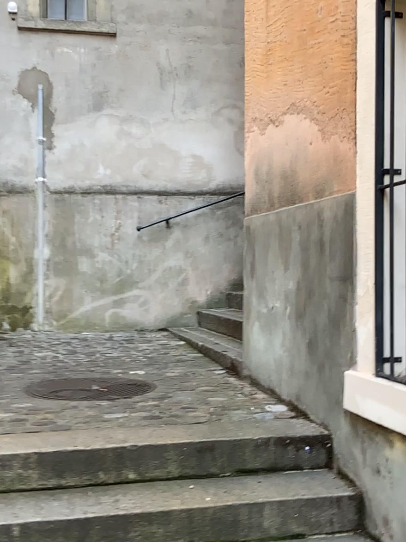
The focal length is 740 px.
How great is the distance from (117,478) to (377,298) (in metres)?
1.23

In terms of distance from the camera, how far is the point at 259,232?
13.3 ft

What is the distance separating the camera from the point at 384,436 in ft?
8.67

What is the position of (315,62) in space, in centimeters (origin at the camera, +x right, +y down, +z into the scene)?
(50, -93, 328)

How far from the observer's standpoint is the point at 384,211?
2774 millimetres

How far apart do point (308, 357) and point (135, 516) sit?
3.57 feet

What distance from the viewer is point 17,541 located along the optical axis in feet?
8.40

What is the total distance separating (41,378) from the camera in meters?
4.19

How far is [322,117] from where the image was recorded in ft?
10.4

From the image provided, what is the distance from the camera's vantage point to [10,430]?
3124 millimetres

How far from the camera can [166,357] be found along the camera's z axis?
193 inches

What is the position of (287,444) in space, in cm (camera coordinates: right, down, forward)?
(36, 74, 315)

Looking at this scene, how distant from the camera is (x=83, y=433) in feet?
10.1

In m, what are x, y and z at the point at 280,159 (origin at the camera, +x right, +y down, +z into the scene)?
(0.39, -0.56, 3.72)
